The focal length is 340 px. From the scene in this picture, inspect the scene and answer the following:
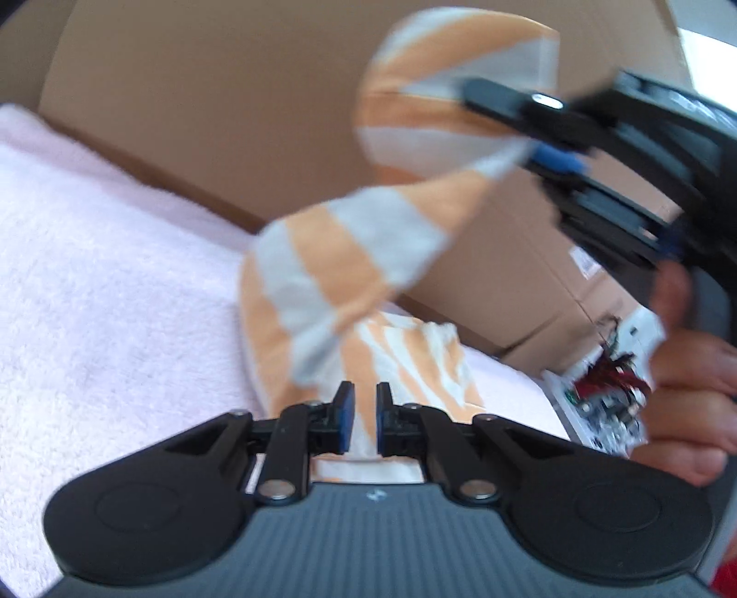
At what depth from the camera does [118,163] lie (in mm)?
199

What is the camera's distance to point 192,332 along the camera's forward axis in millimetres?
174

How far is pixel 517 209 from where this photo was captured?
12.66 inches

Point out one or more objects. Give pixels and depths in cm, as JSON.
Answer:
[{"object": "pink towel", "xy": [92, 276], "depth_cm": 14.0}]

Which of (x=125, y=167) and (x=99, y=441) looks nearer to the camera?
(x=99, y=441)

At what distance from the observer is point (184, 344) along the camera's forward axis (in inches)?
6.44

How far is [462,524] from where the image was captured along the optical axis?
0.162 ft

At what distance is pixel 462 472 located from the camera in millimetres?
67

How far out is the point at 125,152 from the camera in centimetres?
19.6

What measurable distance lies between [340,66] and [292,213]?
0.426ft

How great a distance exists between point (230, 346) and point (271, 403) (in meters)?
0.052

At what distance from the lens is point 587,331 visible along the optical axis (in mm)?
577

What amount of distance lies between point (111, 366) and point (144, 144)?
0.588 feet

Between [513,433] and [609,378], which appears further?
[609,378]

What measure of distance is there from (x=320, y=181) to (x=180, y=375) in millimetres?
185

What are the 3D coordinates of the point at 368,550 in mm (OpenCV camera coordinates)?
(-2, 38, 44)

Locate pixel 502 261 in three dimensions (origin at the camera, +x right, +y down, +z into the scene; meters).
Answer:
(0.140, -0.052, 0.372)

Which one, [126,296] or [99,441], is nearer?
[99,441]
